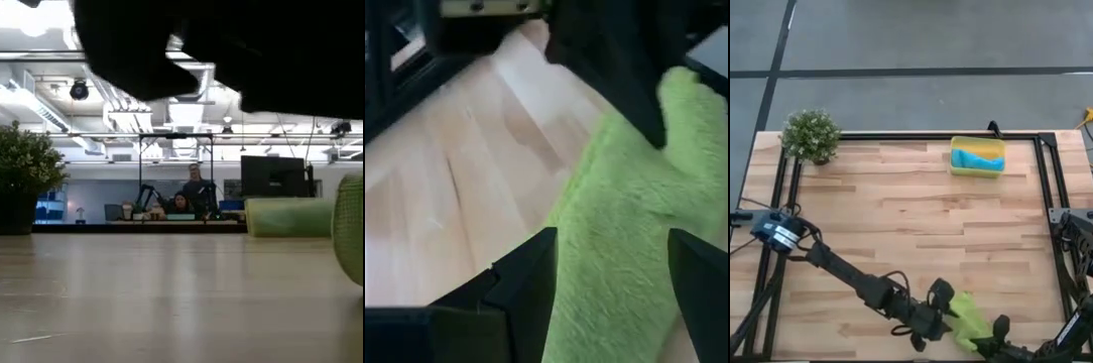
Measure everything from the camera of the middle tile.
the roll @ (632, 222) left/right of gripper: right
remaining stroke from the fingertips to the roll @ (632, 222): 3.2 cm
